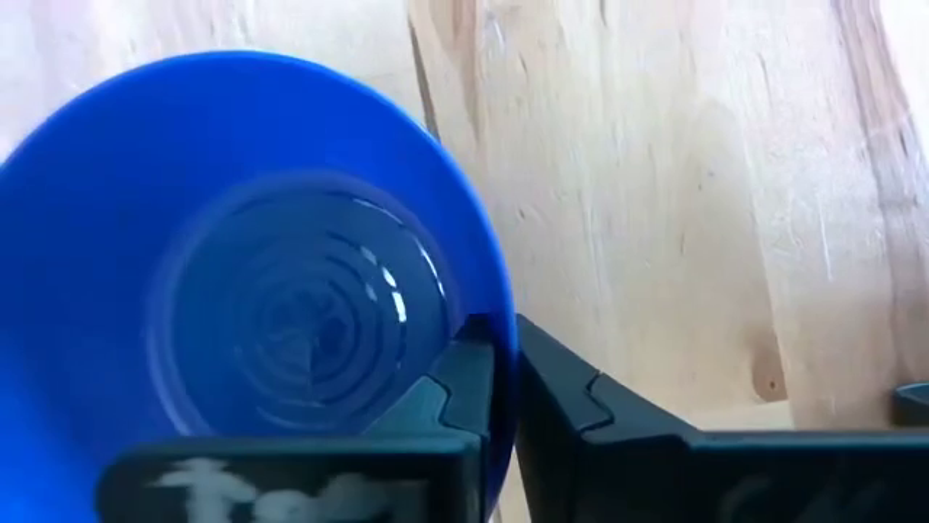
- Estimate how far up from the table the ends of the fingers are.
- 2.5cm
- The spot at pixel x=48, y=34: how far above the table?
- 0.0cm
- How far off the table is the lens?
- 13.4cm
